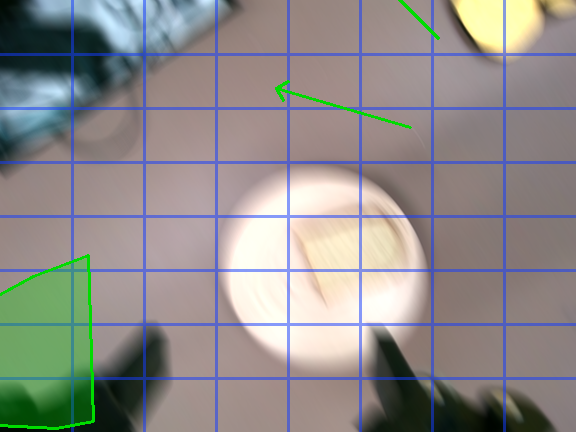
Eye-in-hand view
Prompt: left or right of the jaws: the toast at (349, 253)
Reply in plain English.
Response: Right, that's it.

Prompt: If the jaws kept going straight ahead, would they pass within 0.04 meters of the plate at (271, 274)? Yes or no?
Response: No.

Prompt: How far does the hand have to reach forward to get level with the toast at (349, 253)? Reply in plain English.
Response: 0.371 meters.

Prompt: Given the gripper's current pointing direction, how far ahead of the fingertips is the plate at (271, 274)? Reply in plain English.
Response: About 0.405 meters.

